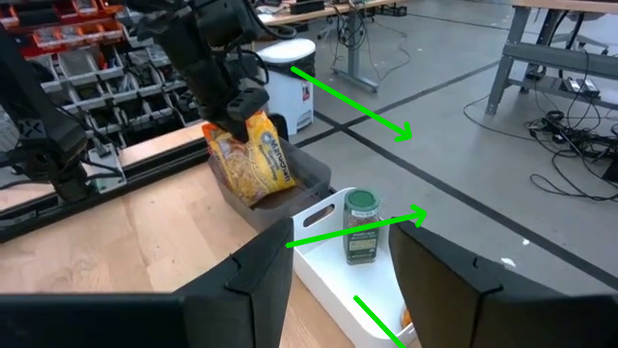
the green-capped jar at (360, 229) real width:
4.6 centimeters
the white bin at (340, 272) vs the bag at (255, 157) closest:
The white bin
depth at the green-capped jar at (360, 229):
40.3 centimeters
